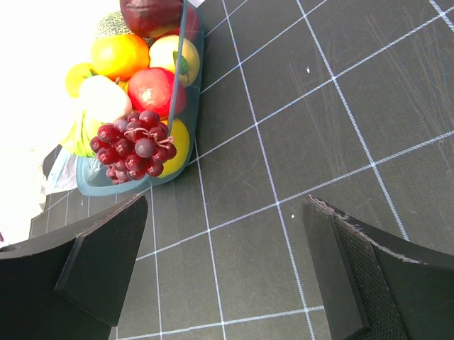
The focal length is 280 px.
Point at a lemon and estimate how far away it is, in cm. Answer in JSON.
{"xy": [179, 132], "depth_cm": 36.9}
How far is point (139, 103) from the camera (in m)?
0.365
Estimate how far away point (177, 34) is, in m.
0.409
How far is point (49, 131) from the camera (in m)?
0.778
